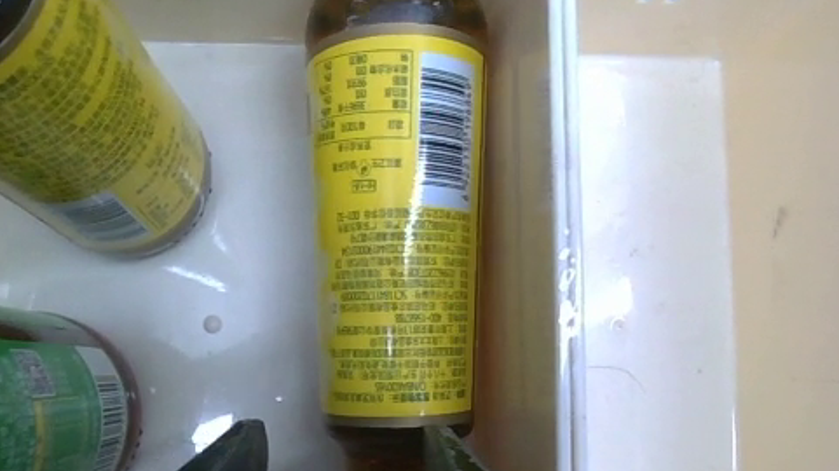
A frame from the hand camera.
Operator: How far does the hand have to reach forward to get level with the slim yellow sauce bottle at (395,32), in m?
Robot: 0.06
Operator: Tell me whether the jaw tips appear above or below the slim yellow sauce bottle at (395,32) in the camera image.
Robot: below
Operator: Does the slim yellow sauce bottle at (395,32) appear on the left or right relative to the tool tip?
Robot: right
